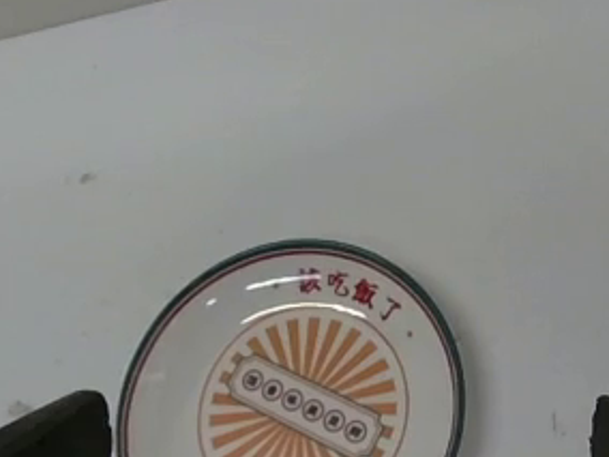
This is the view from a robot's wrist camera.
1. Is the spot at pixel x=28, y=177 in front of the spot at pixel x=603, y=129, as seen from the camera? (yes/no)
no
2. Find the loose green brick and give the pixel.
not visible
3. In this photo, does the sunburst plate seen at x=294, y=419 lie less than 190 millimetres from the point the shot was taken from? (yes/no)
no
4. How far from the camera would you say the spot at pixel x=234, y=200 is?
554 millimetres
